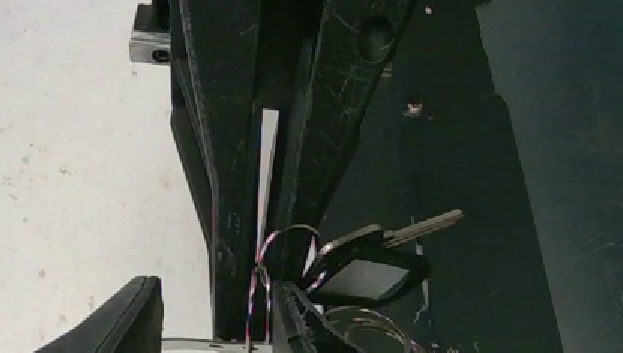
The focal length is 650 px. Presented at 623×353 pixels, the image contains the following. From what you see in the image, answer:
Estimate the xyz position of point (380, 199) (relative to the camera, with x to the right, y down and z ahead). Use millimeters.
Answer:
(43, 15, 423)

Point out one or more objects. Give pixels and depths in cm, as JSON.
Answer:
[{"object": "black-headed key", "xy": [370, 274], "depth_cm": 17.1}]

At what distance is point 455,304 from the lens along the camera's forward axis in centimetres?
39.7

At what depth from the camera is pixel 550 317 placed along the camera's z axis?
0.39 meters

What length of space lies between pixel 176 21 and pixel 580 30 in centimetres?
35.1

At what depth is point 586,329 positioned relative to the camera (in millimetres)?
386

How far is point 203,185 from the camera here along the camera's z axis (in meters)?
0.18

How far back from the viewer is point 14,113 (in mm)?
481

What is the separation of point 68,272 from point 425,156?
0.832ft

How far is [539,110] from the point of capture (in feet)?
1.41

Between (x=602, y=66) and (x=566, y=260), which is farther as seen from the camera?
(x=602, y=66)

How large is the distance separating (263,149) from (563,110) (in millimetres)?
318

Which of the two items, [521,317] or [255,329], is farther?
[521,317]

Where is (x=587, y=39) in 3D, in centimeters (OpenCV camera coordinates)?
(17.5, -8.6, 44.2)

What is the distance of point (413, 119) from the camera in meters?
0.44

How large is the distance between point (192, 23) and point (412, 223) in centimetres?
29.6

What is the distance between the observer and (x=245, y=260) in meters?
0.15

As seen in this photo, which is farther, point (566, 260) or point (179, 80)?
point (566, 260)
